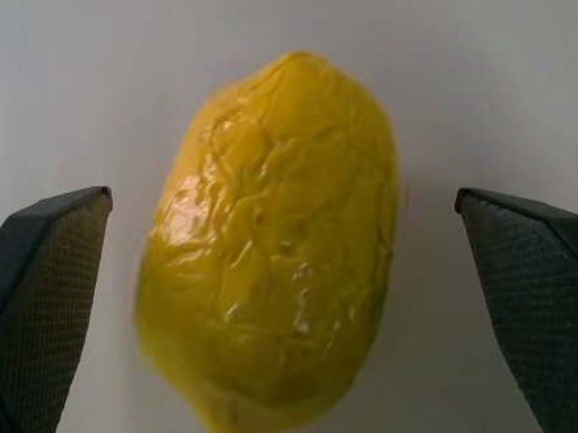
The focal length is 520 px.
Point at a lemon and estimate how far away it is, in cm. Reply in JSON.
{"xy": [271, 246], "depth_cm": 8.3}
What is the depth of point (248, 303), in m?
0.08
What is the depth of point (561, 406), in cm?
7.0
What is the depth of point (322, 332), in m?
0.08
